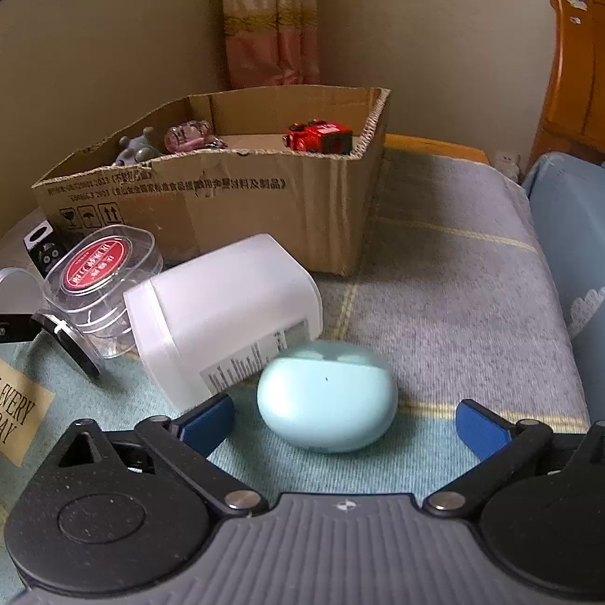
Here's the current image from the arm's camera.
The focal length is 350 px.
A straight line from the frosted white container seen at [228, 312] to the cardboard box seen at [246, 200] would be 0.07 m long.
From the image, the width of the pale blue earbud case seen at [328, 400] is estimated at 0.06 m.
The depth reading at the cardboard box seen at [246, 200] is 0.17 m.
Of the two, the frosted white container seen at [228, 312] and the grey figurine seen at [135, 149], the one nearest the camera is the frosted white container.
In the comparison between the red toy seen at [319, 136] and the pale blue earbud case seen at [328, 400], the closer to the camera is the pale blue earbud case.
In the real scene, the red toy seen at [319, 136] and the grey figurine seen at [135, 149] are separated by 0.17 m, point to point.
